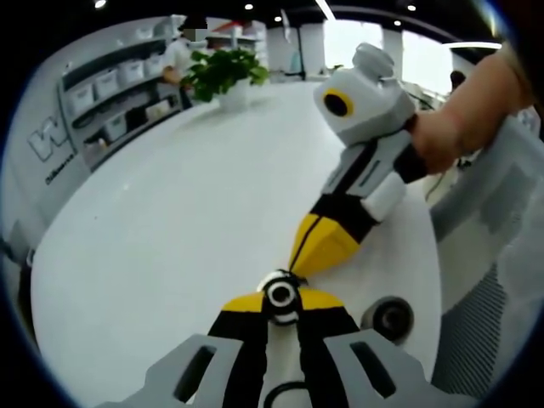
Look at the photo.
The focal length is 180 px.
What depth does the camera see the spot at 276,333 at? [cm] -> Approximately 12 centimetres
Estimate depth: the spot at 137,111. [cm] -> Approximately 140 centimetres
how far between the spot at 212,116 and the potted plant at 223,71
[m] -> Approximately 0.20 metres
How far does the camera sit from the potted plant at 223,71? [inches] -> Approximately 20 inches
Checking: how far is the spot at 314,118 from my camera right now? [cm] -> Approximately 46 centimetres
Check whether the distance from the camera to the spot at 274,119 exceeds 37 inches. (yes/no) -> No
